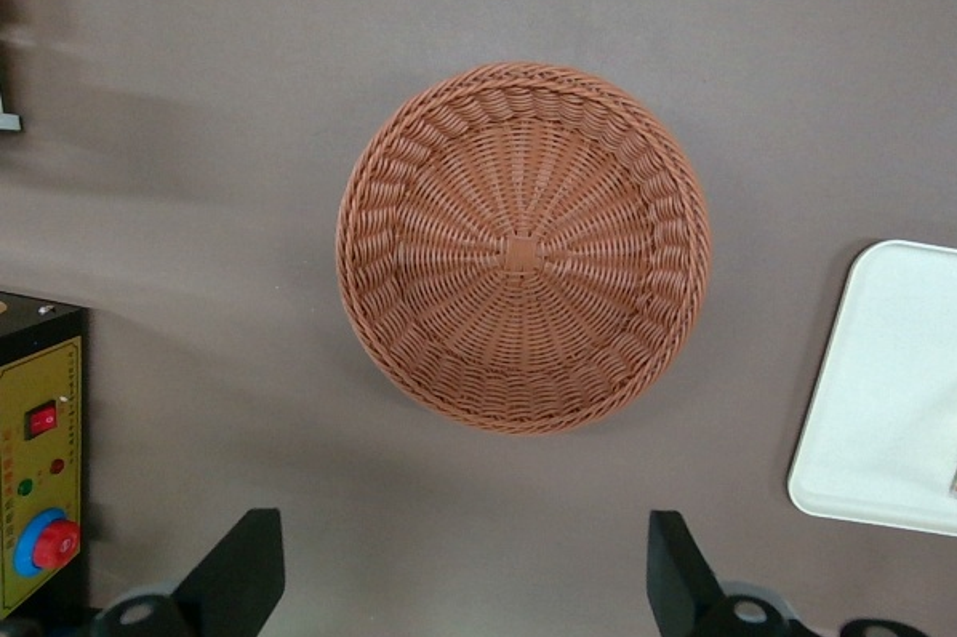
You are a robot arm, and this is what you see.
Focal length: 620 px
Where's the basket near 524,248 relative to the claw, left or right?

Right.

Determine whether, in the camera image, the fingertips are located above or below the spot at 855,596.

Above.

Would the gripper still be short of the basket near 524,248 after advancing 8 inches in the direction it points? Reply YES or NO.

YES.

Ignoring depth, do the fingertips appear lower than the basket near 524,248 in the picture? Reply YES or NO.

YES.

